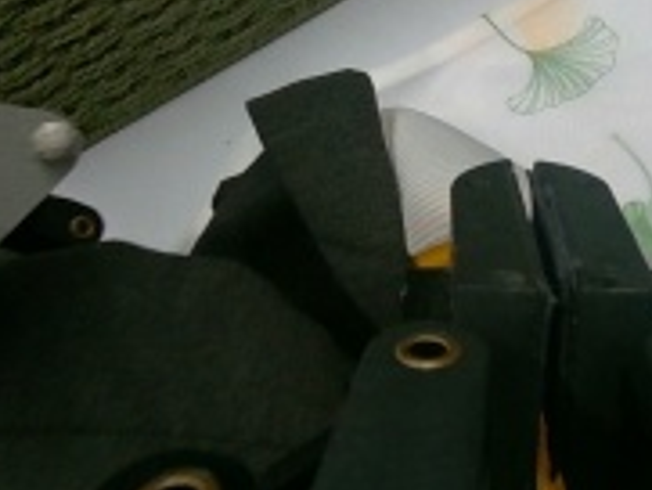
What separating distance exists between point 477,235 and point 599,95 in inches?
8.57

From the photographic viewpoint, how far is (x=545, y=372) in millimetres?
81

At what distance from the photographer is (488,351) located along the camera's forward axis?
0.071 meters

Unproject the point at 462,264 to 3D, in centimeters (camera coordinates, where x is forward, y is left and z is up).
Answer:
(8.2, -1.5, -0.2)

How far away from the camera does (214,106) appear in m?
0.346

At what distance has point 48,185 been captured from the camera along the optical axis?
0.373 feet

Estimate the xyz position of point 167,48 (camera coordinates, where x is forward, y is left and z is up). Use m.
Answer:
(0.330, 0.064, 0.081)

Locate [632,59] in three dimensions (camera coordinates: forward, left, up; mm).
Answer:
(283, -117, 71)

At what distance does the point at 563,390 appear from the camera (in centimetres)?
7.9

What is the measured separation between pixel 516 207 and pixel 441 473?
0.146ft

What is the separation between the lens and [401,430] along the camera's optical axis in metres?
0.062

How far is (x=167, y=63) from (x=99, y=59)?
0.027m

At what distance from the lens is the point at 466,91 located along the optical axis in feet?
0.992

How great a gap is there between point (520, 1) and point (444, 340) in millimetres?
275

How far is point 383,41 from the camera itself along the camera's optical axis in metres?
0.332

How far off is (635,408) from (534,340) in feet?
0.038

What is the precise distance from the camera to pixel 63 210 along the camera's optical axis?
182 mm
